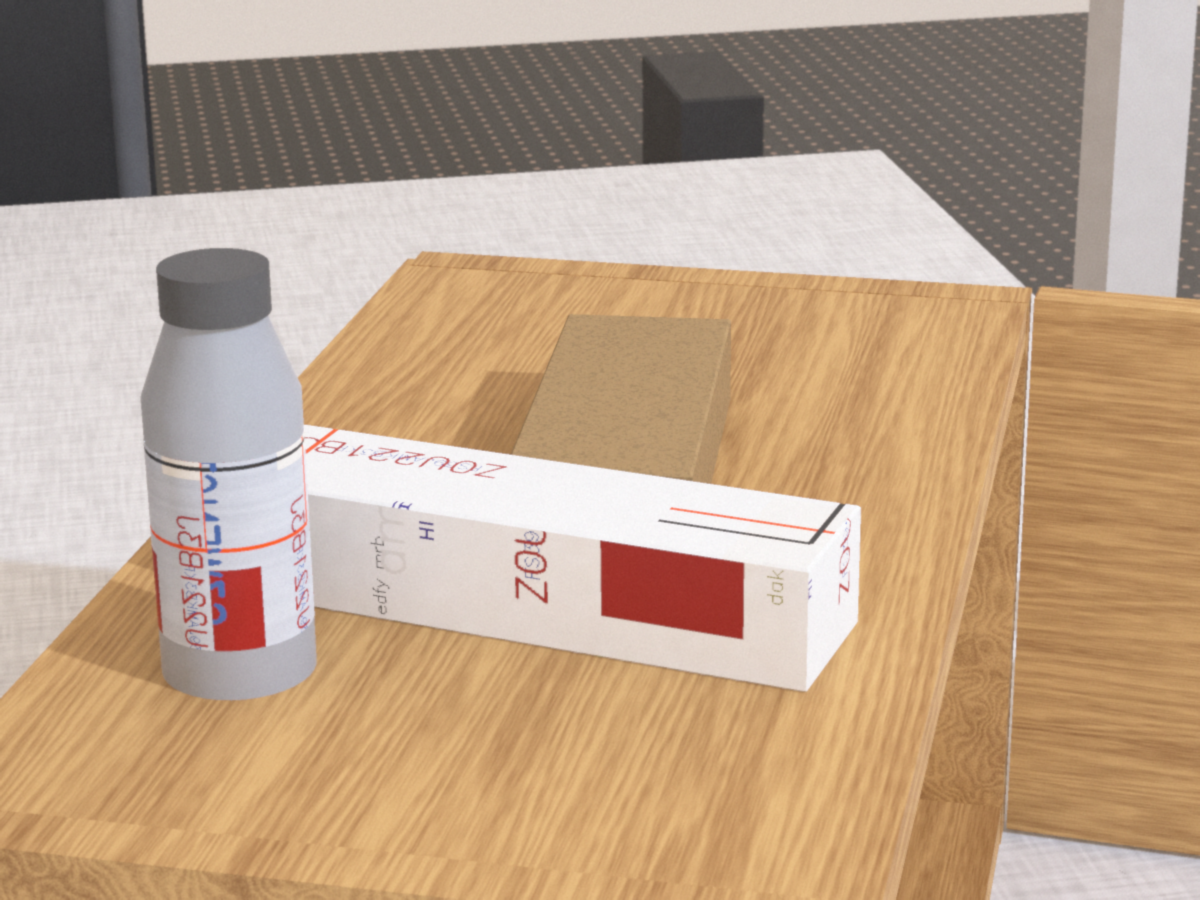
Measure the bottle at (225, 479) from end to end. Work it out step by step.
Real size ≈ 12.4 cm
Endpoints: (211, 248), (240, 699)
Size in pixels = √((240 - 211)² + (699 - 248)²) = 452 px
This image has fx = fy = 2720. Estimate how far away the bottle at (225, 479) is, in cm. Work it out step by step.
Depth = focal length × real size / size in pixels = 2720 × 12.4 / 452 = 74.6 cm
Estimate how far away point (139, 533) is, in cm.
145.1
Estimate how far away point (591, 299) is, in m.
1.062
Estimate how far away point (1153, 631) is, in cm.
109.6
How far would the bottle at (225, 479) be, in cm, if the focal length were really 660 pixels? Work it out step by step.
Depth = focal length × real size / size in pixels = 660 × 12.4 / 452 = 18.1 cm
